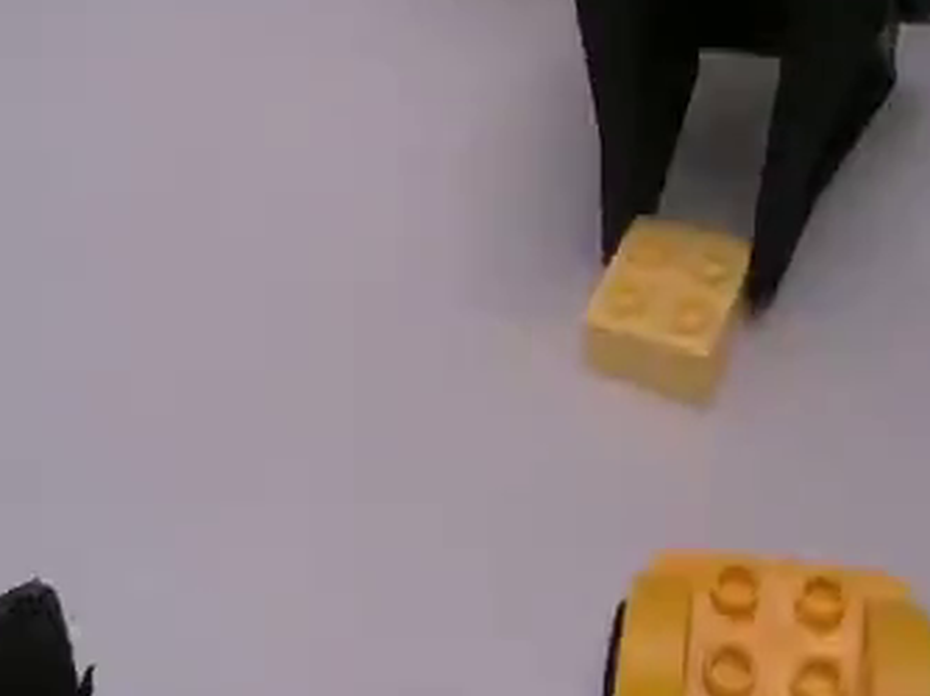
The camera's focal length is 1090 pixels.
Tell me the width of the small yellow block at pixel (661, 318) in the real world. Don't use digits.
Three centimetres
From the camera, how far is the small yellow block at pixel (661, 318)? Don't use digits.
Twenty-six centimetres
